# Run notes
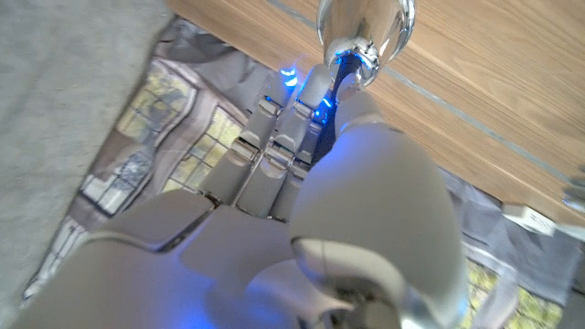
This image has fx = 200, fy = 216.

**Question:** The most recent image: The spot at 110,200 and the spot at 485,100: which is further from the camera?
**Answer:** the spot at 110,200

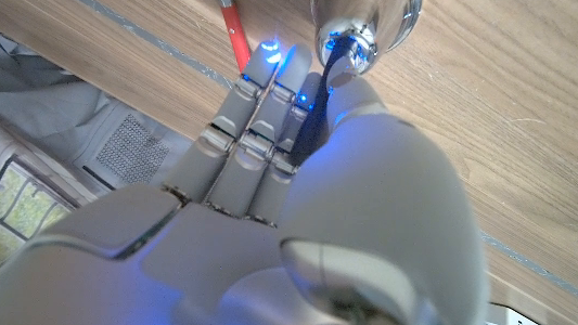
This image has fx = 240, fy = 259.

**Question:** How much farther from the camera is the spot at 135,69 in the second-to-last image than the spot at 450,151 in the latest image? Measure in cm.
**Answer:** 32.0 centimetres

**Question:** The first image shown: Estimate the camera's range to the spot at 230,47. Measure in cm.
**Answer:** 63.3 centimetres

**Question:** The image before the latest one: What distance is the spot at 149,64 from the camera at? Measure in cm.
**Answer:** 58.1 centimetres

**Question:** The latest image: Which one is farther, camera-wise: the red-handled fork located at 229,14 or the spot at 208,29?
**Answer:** the spot at 208,29

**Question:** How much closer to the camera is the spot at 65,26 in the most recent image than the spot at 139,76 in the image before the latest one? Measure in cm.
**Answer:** 25.1 centimetres

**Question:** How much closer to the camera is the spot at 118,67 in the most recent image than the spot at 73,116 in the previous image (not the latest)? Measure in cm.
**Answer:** 9.0 centimetres

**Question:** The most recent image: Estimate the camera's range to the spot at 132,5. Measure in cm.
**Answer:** 25.6 centimetres

